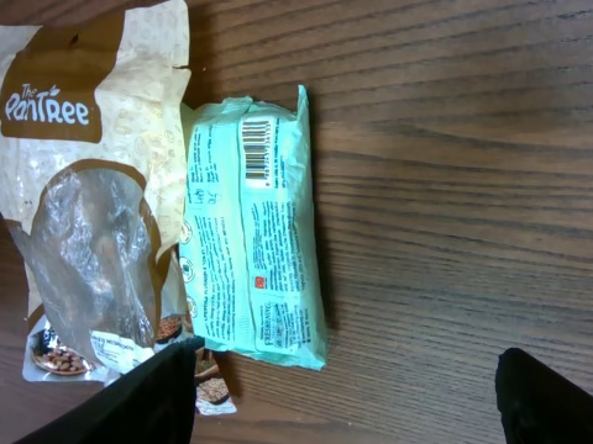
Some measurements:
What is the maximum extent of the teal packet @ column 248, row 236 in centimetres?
12
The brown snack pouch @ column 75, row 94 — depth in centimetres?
18
